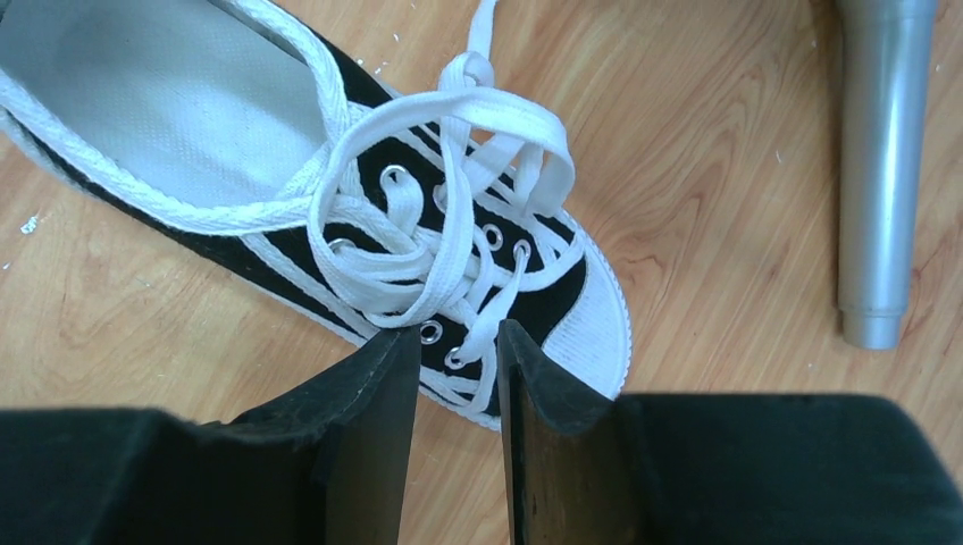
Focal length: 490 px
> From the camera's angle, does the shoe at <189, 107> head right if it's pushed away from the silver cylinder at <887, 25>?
no
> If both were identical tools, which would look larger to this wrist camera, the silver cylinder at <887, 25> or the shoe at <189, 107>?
the shoe
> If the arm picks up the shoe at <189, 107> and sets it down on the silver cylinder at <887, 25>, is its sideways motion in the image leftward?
no
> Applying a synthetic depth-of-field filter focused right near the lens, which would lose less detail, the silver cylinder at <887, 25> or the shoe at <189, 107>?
the shoe
